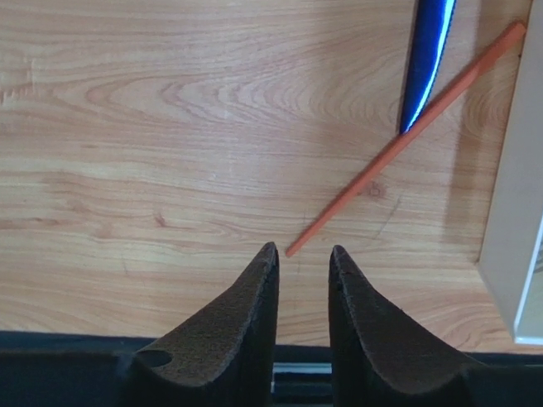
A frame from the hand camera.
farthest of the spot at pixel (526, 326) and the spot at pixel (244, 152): spot at pixel (244, 152)
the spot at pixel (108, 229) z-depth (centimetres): 34.5
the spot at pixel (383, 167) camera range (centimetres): 31.1
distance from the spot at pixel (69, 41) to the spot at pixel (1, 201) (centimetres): 11.2
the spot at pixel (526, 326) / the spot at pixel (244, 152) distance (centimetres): 18.2
